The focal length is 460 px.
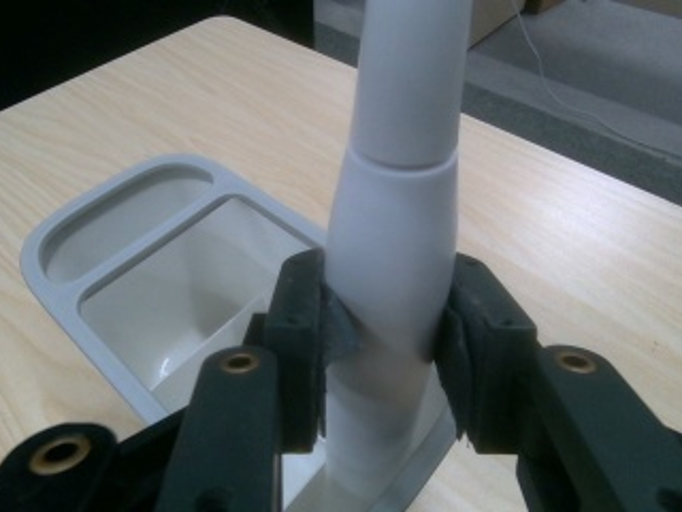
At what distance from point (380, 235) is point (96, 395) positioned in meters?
0.22

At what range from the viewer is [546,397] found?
0.07 metres

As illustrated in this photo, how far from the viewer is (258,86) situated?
1.384 ft

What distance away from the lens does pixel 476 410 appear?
7.8 cm

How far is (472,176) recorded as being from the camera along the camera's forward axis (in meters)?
0.34

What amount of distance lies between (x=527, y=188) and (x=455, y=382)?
28.5cm

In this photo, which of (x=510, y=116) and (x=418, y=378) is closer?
(x=418, y=378)

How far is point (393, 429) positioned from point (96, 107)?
41.3 cm

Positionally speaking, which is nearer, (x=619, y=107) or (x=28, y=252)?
(x=28, y=252)

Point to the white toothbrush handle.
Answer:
[395, 225]

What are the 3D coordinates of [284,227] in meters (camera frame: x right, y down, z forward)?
(-0.020, -0.010, 0.166)

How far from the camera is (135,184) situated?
0.587 ft

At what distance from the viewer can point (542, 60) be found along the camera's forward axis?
1.69 metres

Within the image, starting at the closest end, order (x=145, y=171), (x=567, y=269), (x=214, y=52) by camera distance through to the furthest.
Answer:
(x=145, y=171) < (x=567, y=269) < (x=214, y=52)

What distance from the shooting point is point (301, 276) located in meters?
0.09

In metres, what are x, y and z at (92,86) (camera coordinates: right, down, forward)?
(-0.230, -0.157, 0.424)

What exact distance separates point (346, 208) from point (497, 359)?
0.117ft

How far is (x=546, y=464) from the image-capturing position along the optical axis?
0.224 ft
